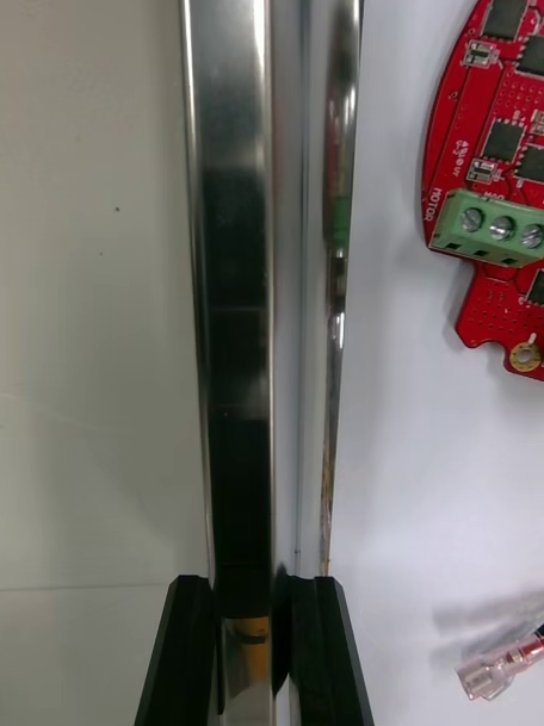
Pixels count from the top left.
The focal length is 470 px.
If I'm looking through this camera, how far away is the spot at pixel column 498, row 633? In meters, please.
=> 0.123 m
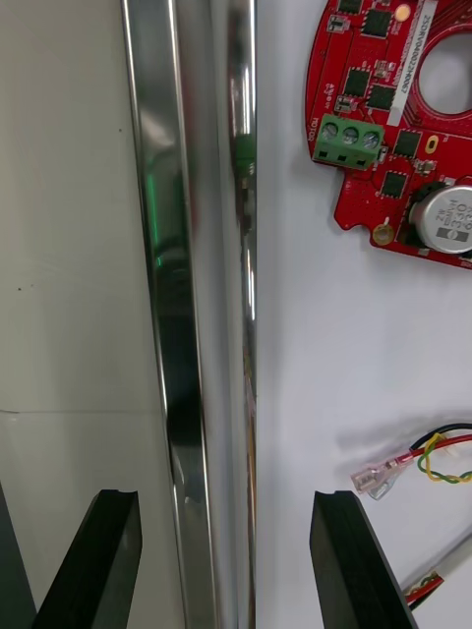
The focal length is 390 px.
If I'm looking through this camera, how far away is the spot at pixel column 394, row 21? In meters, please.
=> 0.095 m
